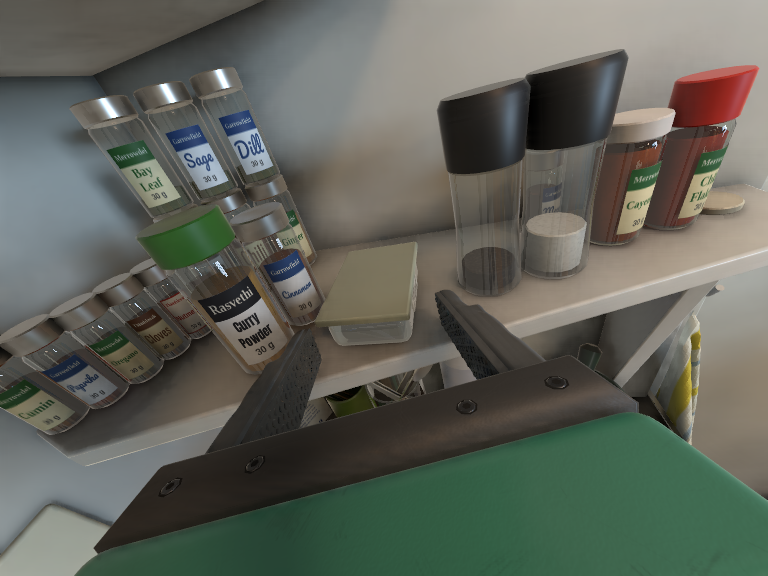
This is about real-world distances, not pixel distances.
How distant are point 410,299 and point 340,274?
72 millimetres

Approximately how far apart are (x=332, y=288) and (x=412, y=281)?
0.061 m

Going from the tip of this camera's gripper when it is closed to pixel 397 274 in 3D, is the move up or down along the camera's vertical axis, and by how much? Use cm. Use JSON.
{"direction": "up", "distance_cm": 3.5}

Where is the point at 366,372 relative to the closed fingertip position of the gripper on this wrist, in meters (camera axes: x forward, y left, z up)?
(0.004, 0.007, -0.031)

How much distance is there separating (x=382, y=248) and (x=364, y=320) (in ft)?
0.291

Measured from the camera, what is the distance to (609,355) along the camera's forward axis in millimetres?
357

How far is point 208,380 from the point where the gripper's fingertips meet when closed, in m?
0.137

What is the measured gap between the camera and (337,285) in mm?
214

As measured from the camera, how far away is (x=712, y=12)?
0.194 m

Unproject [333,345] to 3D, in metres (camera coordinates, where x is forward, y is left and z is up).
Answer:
(0.209, 0.037, -0.043)

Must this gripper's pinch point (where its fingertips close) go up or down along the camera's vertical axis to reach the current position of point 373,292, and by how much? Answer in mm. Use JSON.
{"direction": "up", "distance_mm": 22}

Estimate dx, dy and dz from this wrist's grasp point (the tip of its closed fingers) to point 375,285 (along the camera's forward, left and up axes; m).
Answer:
(0.018, 0.001, 0.027)

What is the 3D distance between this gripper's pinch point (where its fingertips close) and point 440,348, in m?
0.044

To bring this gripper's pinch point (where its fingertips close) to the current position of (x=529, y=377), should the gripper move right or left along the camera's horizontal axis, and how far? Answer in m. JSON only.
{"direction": "right", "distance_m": 0.039}

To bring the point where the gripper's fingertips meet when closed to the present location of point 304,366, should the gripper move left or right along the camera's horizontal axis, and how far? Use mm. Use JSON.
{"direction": "left", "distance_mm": 38}

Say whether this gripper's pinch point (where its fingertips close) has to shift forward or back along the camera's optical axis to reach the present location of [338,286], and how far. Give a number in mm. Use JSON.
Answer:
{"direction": "forward", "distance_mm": 29}

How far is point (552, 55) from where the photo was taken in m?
0.219

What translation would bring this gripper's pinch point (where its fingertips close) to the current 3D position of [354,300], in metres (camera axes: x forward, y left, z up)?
(0.009, 0.016, 0.017)

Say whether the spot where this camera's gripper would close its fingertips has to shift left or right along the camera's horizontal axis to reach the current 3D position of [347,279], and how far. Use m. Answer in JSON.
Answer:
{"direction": "left", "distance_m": 0.024}

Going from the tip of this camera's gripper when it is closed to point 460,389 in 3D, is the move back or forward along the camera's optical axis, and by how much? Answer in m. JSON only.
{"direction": "back", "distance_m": 0.114}
